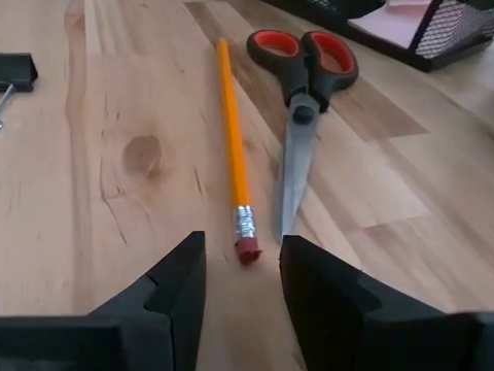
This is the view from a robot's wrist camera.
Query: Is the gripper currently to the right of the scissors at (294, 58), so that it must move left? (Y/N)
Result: N
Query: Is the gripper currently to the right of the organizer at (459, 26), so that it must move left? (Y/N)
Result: N
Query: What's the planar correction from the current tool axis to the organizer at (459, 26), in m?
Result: right: 0.17; up: 0.08
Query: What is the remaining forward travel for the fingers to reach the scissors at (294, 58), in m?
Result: 0.13
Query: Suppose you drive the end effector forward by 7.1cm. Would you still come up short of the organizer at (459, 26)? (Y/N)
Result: Y
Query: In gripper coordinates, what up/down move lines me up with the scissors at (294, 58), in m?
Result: up: 0.06
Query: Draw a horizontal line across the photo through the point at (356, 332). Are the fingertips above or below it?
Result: above
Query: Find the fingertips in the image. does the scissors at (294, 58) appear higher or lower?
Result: higher
